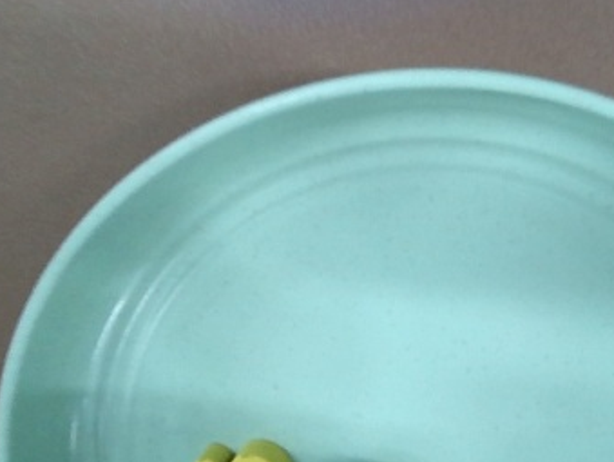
### What's the range from the camera to the green plate @ 526,283, in metres? Roughly is fine.
Close to 0.15 metres.

### Estimate depth: the spot at 419,385. (in metres) Roughly is fine.
The camera is 0.16 metres from the spot at 419,385.

### Please report the distance between the lens and the spot at 145,305. (in metres) Roughly is fine.
0.17 metres, roughly.

### From where this photo was taken, how far away is the spot at 379,234, in metres? Roughly is fine.
Around 0.16 metres.

### distance camera the spot at 287,231
(in metres) Roughly is fine.
I'd estimate 0.16 metres.

### Report the depth value at the spot at 453,308. (in metres) Roughly is fine.
The depth is 0.16 metres.

